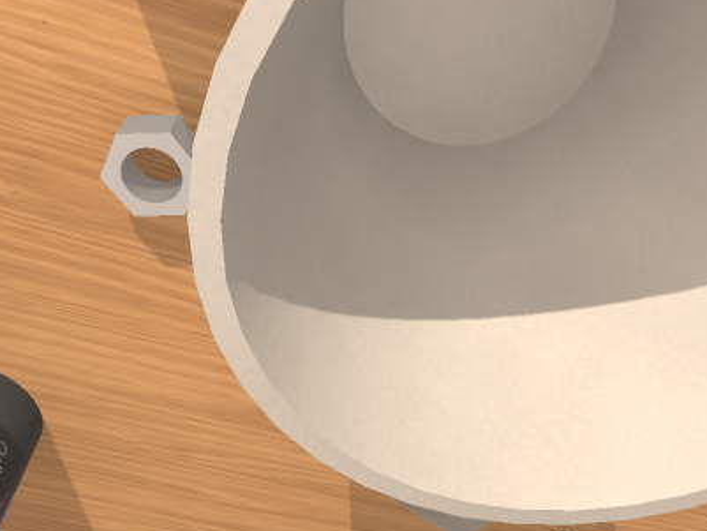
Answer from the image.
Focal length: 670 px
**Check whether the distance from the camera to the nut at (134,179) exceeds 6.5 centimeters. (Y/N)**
Y

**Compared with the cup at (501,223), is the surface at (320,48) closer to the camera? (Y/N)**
Y

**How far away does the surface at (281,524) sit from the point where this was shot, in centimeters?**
Approximately 22.8 centimeters

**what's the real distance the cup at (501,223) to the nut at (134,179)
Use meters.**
Approximately 0.080 meters

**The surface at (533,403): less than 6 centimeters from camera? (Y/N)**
N

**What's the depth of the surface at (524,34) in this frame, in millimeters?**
Approximately 134 millimeters

